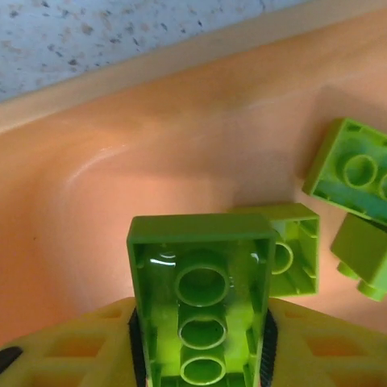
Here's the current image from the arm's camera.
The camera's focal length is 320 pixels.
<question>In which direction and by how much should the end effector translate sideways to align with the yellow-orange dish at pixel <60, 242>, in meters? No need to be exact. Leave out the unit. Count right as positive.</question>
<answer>-0.06</answer>
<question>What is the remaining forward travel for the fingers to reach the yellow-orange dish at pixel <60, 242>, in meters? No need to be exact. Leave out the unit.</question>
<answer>0.04</answer>
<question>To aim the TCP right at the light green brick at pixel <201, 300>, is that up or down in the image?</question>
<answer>up</answer>
